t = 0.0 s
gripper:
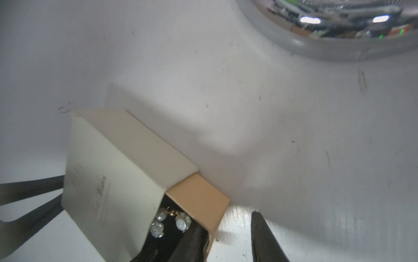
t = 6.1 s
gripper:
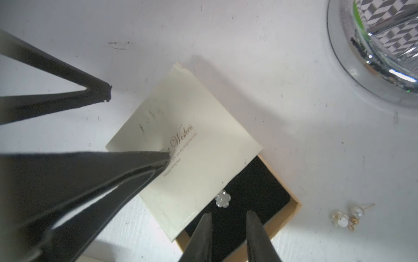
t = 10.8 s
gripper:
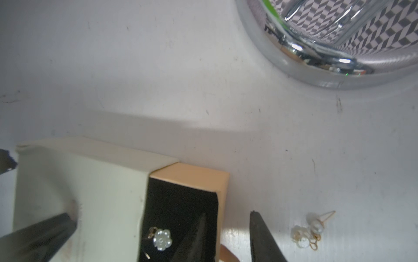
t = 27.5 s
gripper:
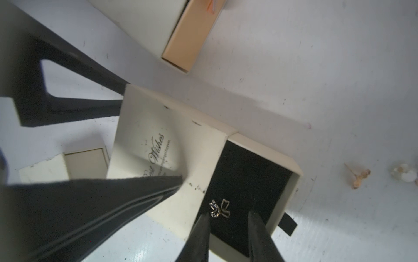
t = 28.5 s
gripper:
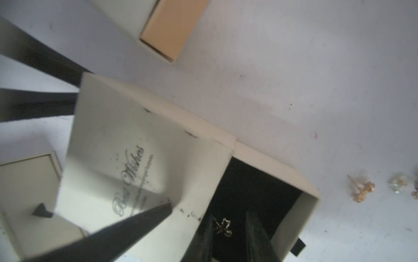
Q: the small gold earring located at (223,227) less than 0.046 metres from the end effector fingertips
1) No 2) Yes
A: 2
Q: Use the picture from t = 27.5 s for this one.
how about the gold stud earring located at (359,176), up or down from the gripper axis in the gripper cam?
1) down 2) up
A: 2
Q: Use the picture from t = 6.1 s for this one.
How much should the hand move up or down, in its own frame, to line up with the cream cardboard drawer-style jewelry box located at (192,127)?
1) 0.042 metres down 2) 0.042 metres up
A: 2
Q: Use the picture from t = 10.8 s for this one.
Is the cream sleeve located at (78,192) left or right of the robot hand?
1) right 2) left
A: 2
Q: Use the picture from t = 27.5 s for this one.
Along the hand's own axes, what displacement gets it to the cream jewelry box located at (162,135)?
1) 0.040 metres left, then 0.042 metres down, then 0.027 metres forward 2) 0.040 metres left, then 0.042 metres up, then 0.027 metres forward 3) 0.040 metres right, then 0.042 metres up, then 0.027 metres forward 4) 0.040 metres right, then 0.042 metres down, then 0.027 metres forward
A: 2
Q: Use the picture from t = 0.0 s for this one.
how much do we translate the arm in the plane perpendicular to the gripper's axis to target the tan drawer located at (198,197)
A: 0.014 metres left, then 0.011 metres up
